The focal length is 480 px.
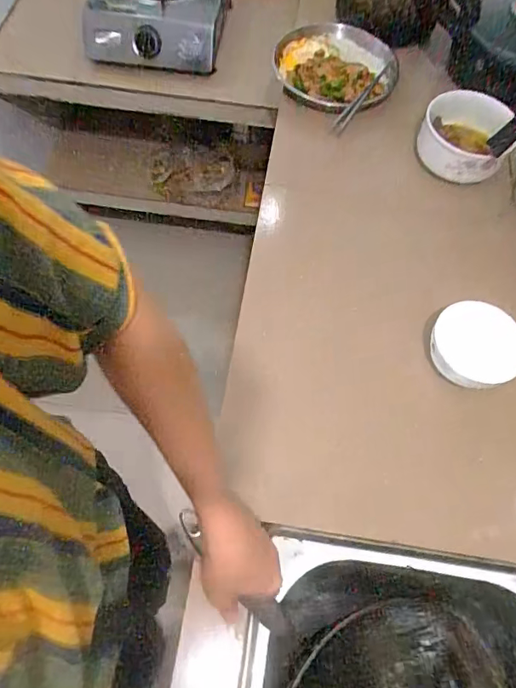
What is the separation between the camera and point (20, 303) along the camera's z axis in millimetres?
249

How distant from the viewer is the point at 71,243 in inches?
10.48

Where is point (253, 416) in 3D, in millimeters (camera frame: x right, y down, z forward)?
(-9, 136, 902)

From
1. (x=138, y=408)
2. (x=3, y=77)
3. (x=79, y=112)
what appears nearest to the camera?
(x=138, y=408)

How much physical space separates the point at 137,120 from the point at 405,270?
32.78 inches

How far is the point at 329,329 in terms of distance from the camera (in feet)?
3.13

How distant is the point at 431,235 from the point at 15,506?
0.79 m

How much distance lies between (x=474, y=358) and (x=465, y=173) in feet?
1.01

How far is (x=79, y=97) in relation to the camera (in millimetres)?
1155

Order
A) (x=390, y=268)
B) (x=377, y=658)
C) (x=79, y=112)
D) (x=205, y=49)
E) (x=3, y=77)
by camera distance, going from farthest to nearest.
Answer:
(x=79, y=112)
(x=3, y=77)
(x=205, y=49)
(x=390, y=268)
(x=377, y=658)

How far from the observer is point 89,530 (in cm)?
35.6

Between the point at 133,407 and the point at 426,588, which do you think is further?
the point at 426,588

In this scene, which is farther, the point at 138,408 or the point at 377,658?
the point at 377,658

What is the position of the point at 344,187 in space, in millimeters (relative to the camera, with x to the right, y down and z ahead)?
(158, -286, 884)

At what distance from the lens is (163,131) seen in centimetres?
129.3

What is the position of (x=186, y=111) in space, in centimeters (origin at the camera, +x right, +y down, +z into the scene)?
(-17.3, -55.7, 115.8)

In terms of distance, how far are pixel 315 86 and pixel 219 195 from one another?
1.834ft

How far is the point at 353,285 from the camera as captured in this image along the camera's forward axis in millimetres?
936

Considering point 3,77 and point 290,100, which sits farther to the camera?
point 3,77

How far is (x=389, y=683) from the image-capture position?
55.9 centimetres

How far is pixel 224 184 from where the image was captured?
4.394 feet

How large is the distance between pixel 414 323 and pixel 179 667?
0.63 metres

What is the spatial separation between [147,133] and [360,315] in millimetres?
829
